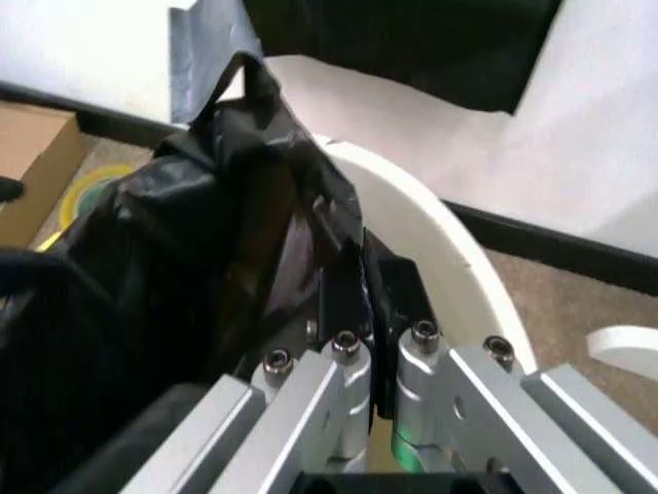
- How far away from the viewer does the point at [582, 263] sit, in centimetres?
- 50.9 centimetres
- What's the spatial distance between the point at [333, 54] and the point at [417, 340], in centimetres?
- 32.4 centimetres
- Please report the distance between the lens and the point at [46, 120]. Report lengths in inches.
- 21.9 inches
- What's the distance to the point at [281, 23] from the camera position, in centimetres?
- 36.0 centimetres
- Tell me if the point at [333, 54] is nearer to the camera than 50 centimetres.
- Yes
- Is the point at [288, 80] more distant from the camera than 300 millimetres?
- Yes
